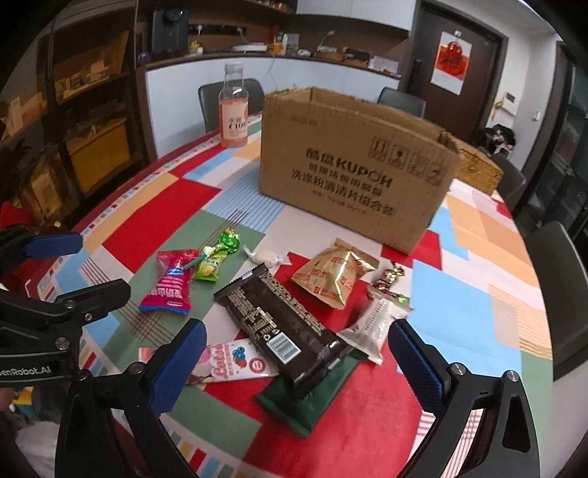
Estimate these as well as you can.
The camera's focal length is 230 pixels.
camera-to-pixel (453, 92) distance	1451 mm.
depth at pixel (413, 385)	76 mm.
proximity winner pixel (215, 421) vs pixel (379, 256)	Pixel (215, 421).
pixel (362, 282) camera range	246 mm.
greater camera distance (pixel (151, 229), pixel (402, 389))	Pixel (151, 229).
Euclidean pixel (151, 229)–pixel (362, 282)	282 mm.
